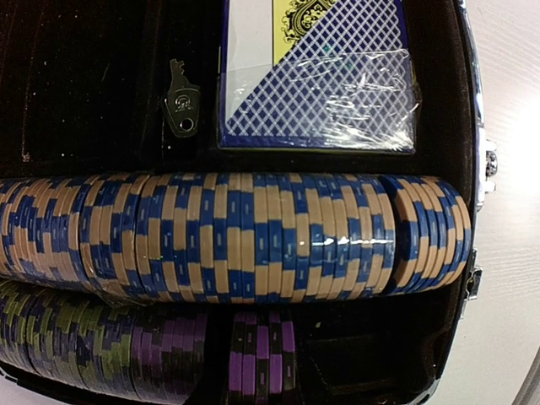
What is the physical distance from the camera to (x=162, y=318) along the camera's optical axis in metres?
0.080

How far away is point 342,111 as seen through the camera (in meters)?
0.085

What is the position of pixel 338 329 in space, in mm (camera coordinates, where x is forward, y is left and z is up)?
(112, -33, -57)

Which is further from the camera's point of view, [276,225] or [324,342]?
[324,342]

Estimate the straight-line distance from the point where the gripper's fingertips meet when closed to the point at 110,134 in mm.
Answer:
99

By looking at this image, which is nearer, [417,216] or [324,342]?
[417,216]

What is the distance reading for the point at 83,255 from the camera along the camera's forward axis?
0.217ft

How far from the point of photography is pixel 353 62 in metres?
0.083

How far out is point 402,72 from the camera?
83 mm

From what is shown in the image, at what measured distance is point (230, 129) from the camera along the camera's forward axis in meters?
0.084

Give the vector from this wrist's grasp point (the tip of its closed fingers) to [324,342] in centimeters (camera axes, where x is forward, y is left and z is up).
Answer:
(1.7, -2.7, -0.9)

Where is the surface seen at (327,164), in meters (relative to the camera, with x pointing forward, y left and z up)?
(0.086, -0.020, 0.010)

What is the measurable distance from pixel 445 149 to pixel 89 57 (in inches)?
5.62

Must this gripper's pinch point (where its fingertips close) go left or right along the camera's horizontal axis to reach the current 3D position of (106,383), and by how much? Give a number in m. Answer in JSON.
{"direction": "left", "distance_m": 0.050}

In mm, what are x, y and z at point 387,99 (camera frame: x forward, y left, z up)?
(84, -41, 32)

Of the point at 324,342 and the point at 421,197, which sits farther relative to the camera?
the point at 324,342

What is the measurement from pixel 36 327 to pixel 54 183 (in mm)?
52

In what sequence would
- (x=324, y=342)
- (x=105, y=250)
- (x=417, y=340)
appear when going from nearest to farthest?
(x=105, y=250) < (x=417, y=340) < (x=324, y=342)

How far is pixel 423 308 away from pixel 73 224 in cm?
11.6

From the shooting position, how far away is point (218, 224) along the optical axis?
68mm

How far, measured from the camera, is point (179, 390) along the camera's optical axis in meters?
0.071

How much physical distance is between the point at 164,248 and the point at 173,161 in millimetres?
34

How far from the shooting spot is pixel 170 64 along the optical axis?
99 mm

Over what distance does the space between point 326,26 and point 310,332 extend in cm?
11.7

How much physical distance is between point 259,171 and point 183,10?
7.3 centimetres

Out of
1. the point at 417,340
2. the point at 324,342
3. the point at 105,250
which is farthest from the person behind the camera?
the point at 324,342

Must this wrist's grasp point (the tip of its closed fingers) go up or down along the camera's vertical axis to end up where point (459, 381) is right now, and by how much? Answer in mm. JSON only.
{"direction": "down", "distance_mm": 66}
